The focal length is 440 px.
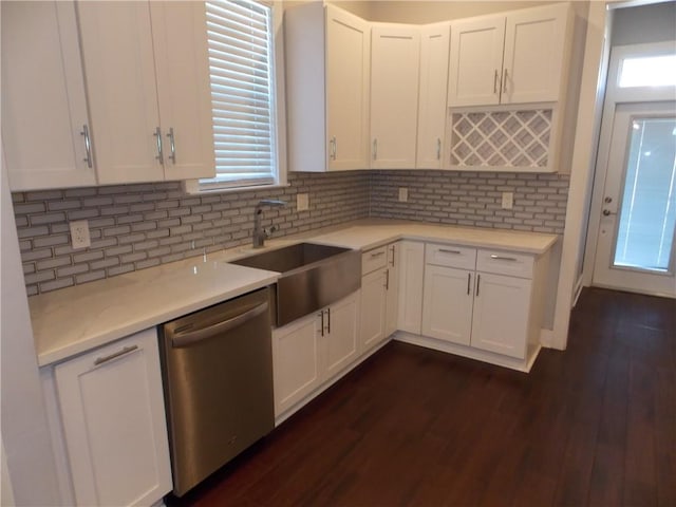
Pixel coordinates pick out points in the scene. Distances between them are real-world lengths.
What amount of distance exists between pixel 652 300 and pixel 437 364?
2804 mm

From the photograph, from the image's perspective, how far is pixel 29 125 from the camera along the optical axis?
1.43m

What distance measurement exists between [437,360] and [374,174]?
5.75 ft

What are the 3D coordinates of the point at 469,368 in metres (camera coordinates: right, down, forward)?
(0.92, 0.80, 3.05)

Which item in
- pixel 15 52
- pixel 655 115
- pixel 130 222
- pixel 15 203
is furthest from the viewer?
pixel 655 115

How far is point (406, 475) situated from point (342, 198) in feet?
7.32

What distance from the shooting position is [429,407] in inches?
102

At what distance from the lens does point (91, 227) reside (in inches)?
78.3

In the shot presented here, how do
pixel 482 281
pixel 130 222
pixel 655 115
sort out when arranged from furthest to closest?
pixel 655 115 → pixel 482 281 → pixel 130 222

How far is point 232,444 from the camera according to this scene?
1.99 meters

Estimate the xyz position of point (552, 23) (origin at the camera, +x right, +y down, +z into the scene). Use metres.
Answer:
(1.34, -1.43, 2.72)

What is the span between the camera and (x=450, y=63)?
10.2 feet

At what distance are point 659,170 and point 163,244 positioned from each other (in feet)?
15.3

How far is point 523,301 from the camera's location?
2852 mm

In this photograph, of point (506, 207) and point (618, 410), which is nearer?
point (618, 410)

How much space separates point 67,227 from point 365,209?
2569 millimetres

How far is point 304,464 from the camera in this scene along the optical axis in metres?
2.12

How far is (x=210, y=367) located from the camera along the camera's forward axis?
5.95 ft

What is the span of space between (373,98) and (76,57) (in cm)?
211

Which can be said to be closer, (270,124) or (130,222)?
(130,222)

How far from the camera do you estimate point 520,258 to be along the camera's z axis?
2.82 metres

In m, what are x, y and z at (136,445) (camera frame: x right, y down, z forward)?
(-0.75, 0.72, 1.63)

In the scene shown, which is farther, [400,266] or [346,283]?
[400,266]
